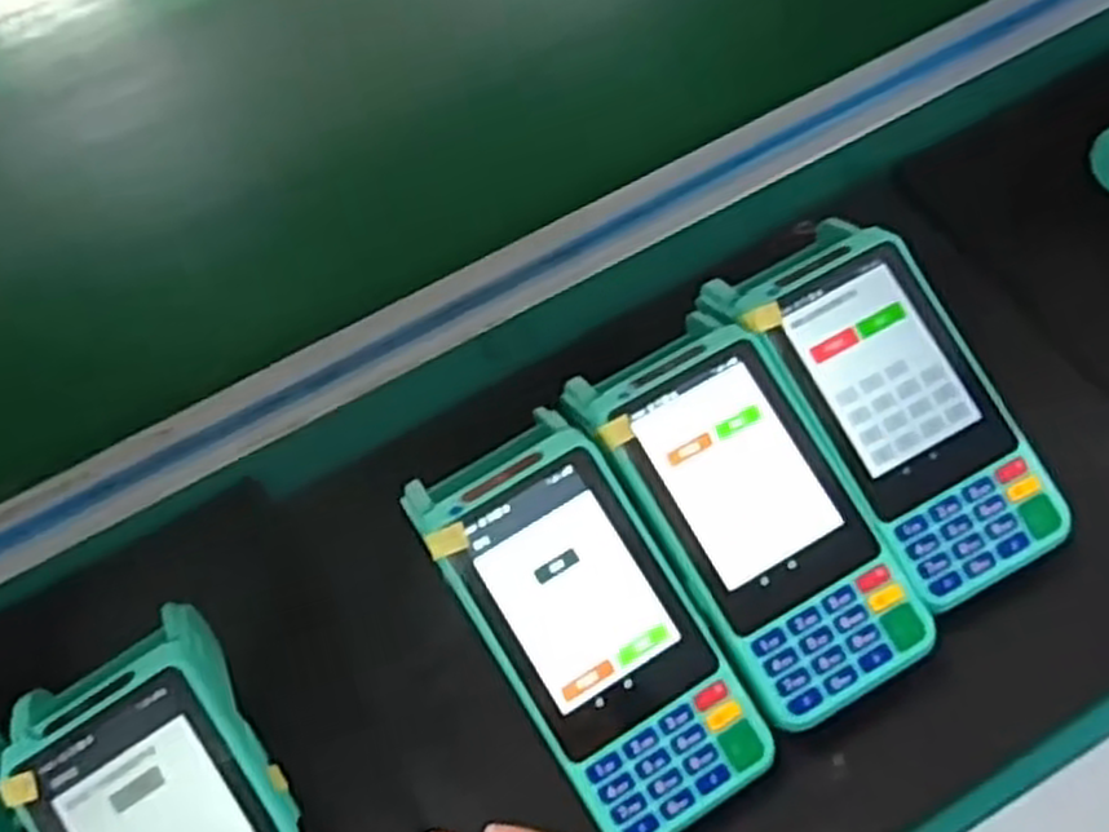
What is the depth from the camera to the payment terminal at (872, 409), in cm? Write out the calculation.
Edges: (789, 256), (1025, 565)
True size across the line of sight ≈ 16.1 cm
Apparent size = √((1025 - 789)² + (565 - 256)²) = 389 px
Focal length ≈ 980 px
Depth = focal length × true size / apparent size = 980 × 16.1 / 389 = 40.6 cm
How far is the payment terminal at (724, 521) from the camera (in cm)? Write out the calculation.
Edges: (650, 354), (873, 691)
True size across the line of sight ≈ 16.2 cm
Apparent size = √((873 - 650)² + (691 - 354)²) = 404 px
Depth = focal length × true size / apparent size = 980 × 16.2 / 404 = 39.3 cm
